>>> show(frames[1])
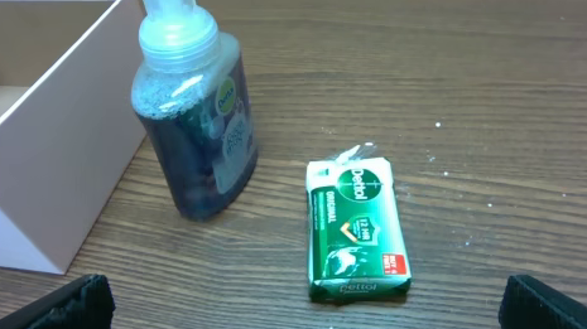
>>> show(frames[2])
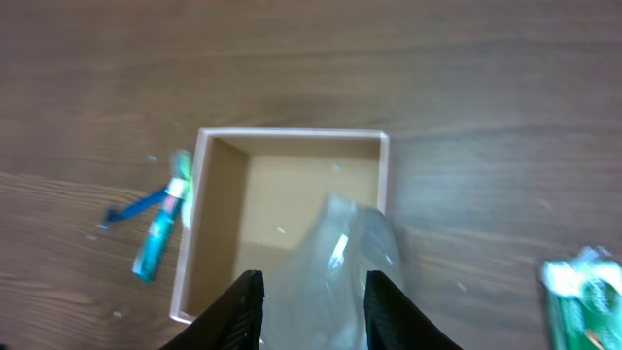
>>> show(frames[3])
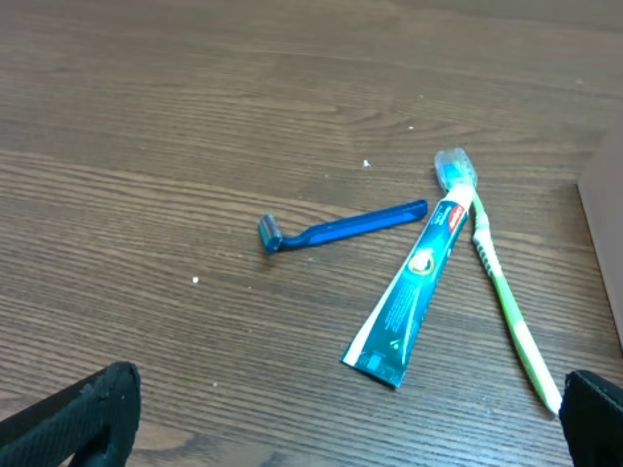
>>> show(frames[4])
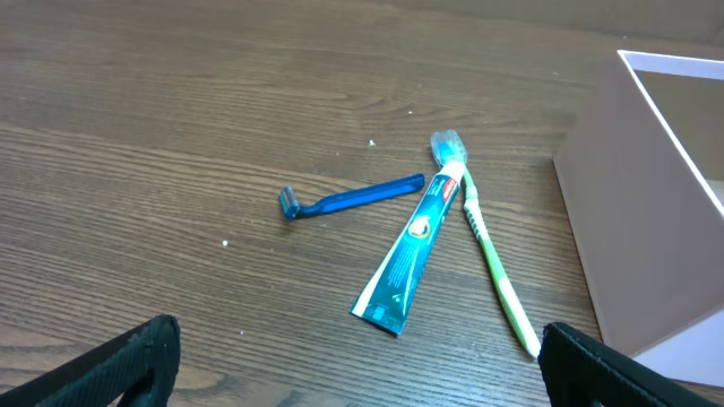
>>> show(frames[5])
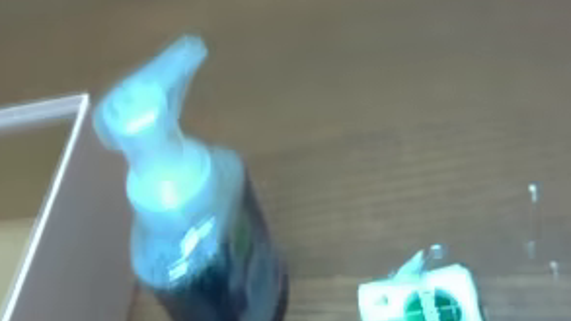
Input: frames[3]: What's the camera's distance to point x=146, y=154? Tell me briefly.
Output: Looks like 13.6 inches.
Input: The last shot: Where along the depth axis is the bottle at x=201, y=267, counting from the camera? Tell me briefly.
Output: I'd estimate 10.8 inches.
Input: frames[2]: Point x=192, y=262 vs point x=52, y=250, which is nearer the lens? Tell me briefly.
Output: Point x=192, y=262, by the look of it.
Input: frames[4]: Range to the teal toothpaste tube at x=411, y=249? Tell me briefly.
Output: 9.5 inches.
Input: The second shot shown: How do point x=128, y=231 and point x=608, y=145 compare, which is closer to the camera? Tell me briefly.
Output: Closer: point x=608, y=145
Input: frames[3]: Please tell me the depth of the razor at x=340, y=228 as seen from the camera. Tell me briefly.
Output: Roughly 11.1 inches.
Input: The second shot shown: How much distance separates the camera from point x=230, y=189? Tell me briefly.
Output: Close to 15.2 inches.
